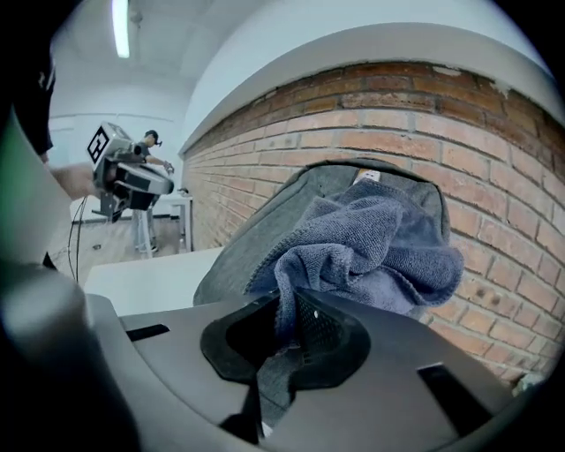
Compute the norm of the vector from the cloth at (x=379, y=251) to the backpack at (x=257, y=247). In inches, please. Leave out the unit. 5.5
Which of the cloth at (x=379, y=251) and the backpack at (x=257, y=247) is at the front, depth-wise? cloth
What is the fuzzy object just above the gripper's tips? A blue-grey towel
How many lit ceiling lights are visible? One
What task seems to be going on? The gripper seems to be moving a towel at a grey backpack, perhaps packing or unpacking it.
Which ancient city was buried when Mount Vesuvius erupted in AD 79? The Roman city of Pompeii was buried by the eruption.
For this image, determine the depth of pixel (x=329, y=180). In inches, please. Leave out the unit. 9.6
